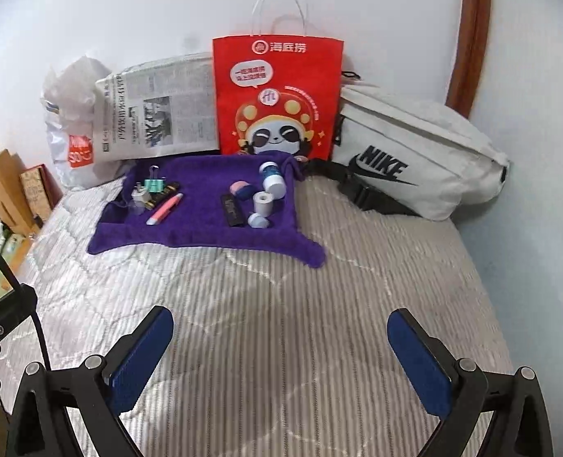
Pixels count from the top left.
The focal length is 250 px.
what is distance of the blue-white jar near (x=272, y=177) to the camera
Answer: 0.426 meters
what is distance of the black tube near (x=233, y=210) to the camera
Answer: 0.402 meters
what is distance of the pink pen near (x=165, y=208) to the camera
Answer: 0.404 meters
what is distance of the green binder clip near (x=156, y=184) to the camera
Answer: 0.449 meters
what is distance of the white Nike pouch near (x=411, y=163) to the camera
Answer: 0.382 meters
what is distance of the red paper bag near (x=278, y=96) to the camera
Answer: 0.417 meters
